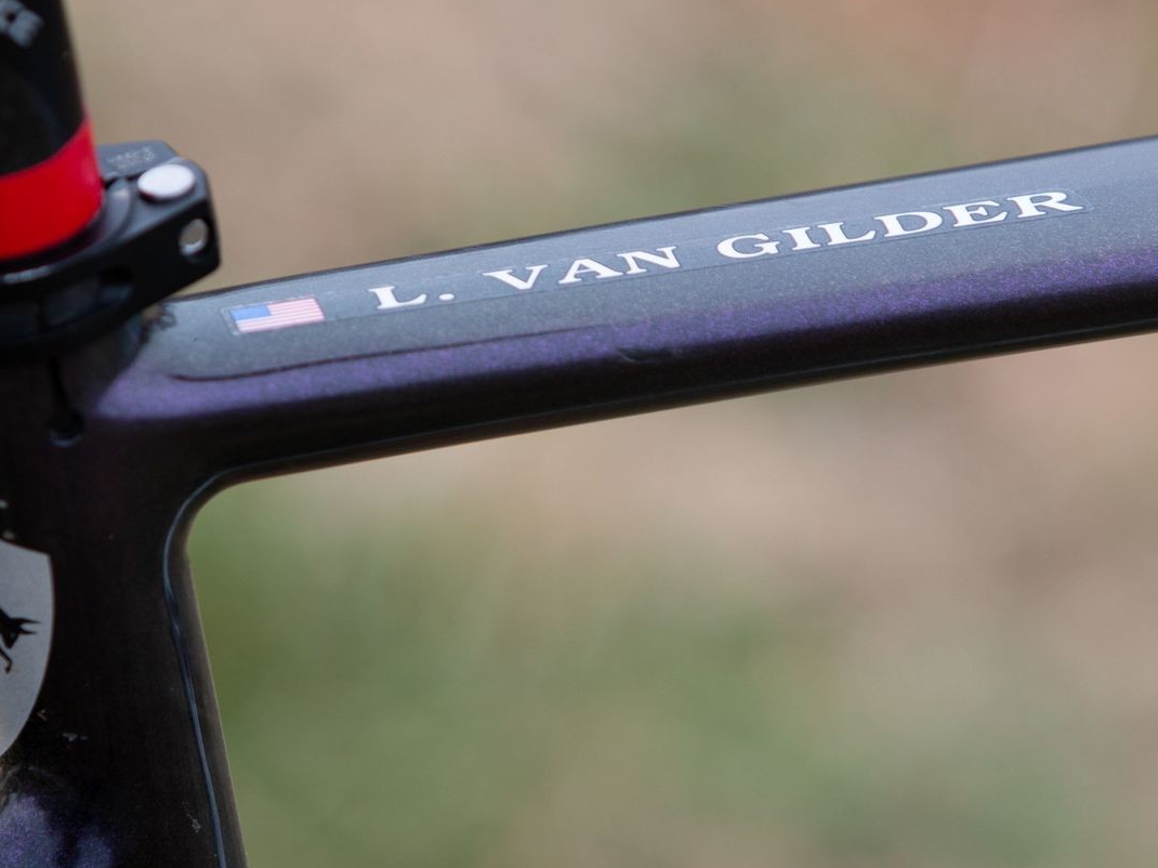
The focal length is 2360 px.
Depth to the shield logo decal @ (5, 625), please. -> about 14.1 in
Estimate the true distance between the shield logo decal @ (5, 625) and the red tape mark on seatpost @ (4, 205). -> about 2.9 in
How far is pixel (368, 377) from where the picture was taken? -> about 13.6 in
